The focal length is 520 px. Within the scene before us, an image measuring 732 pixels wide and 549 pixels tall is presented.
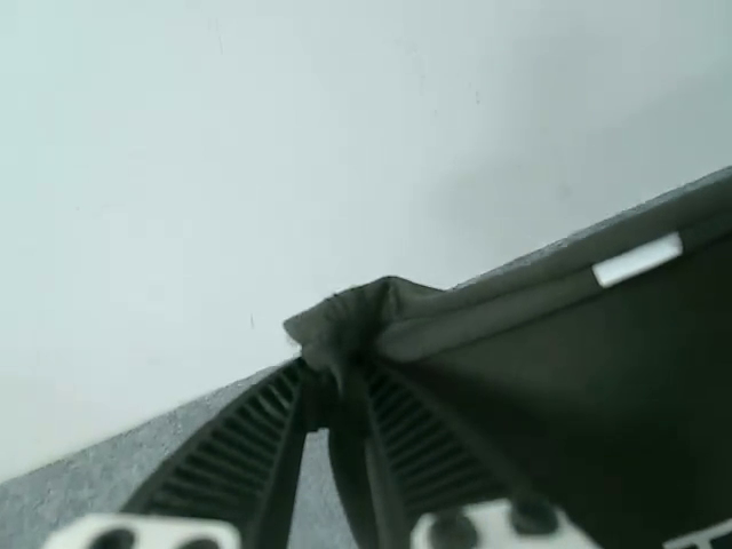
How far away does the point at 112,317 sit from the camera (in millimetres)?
351

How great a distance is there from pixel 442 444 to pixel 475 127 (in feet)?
0.74

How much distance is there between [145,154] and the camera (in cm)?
27.5

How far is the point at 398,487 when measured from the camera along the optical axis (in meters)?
0.09

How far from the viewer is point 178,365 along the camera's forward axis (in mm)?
391

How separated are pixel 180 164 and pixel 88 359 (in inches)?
7.24

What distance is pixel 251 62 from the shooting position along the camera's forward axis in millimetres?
250

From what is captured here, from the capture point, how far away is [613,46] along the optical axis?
0.857 ft

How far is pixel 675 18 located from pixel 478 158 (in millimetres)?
115

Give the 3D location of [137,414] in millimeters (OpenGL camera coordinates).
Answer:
(-186, -114, -426)

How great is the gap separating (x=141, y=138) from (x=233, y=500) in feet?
0.77

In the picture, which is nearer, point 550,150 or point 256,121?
point 256,121

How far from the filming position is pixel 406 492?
8.6 centimetres

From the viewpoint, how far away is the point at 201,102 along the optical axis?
0.851 feet

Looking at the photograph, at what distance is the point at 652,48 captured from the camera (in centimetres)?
26.4

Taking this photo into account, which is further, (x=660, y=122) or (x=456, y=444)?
(x=660, y=122)

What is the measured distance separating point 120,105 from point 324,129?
0.10m

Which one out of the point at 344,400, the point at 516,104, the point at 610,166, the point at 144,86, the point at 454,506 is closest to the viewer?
the point at 454,506

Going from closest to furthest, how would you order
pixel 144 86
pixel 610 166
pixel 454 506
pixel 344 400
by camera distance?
pixel 454 506 → pixel 344 400 → pixel 144 86 → pixel 610 166

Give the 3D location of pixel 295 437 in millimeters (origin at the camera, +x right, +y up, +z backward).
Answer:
(-14, -33, -107)

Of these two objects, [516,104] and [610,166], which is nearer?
[516,104]

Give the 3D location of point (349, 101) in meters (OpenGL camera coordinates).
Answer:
(-0.008, 0.090, -0.267)

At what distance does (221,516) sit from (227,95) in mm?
224
